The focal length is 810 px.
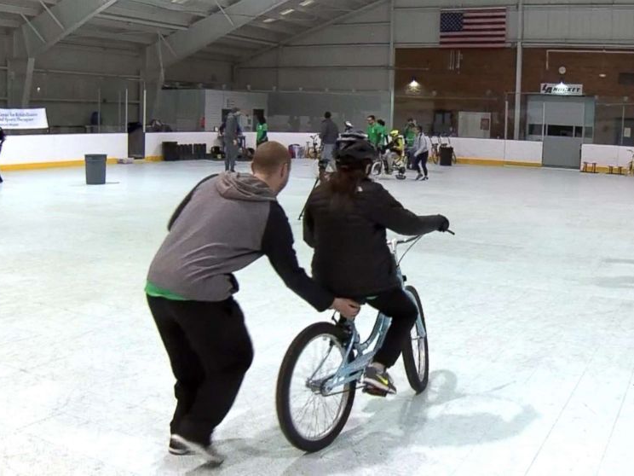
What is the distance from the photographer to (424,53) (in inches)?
1215

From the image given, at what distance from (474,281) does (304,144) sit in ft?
67.9

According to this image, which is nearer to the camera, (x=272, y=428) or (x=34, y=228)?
(x=272, y=428)

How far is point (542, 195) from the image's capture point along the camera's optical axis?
1619 cm

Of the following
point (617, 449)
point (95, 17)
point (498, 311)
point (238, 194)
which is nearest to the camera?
point (238, 194)

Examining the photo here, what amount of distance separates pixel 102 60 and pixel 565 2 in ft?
53.9

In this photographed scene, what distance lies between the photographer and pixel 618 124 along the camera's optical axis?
25441 millimetres

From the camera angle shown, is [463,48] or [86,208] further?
[463,48]

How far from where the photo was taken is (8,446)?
11.9 ft

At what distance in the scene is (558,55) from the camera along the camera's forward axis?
1121 inches

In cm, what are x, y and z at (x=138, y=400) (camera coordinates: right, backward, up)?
(-93, -425, -84)

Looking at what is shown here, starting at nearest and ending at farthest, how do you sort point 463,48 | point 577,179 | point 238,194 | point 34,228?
point 238,194 < point 34,228 < point 577,179 < point 463,48

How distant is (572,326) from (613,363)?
947 millimetres

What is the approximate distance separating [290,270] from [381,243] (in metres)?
0.61

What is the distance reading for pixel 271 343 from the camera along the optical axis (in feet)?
17.6

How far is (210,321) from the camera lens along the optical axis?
9.99 feet

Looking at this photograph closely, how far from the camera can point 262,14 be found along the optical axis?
27448mm

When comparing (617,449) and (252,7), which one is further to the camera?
(252,7)

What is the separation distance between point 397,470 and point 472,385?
1273mm

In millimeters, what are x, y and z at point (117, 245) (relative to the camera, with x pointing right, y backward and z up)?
(-2240, -9172, -81)

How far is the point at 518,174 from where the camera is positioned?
22.2m

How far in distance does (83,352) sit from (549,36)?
87.5 feet

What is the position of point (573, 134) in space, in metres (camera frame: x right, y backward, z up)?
(8.24, -26.01, 3.33)
